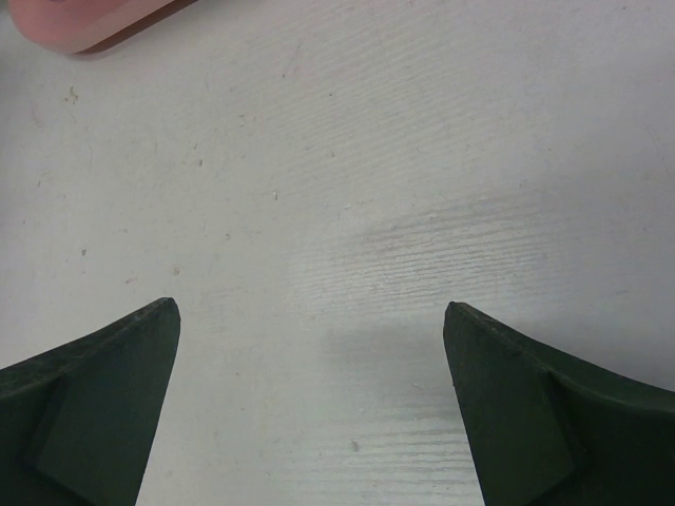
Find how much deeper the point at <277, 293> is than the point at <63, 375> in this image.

Roughly 16.0 centimetres.

